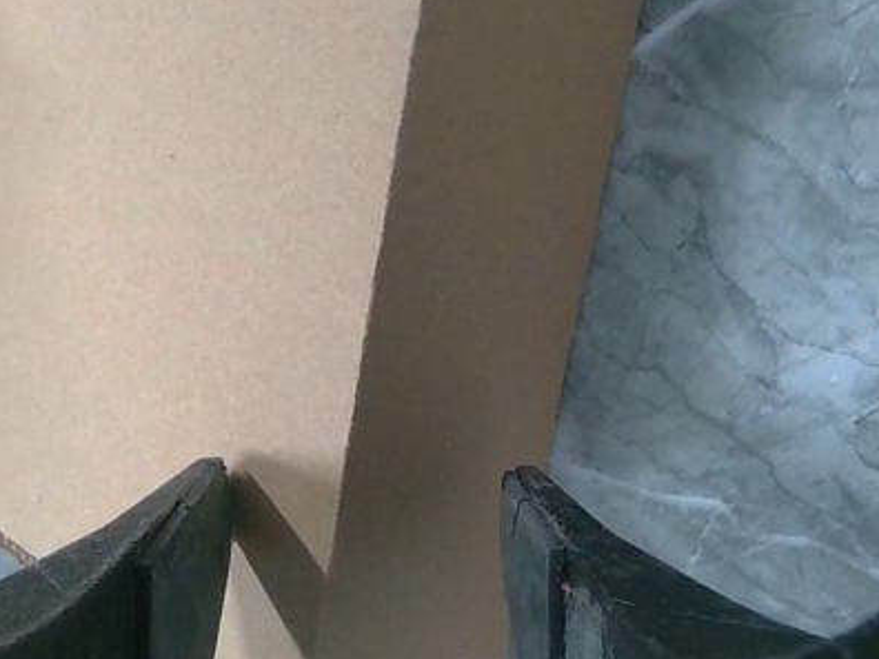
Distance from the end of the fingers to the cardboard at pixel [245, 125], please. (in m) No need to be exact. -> 0.06 m
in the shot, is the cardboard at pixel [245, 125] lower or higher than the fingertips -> higher
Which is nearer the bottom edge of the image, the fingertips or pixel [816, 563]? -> pixel [816, 563]
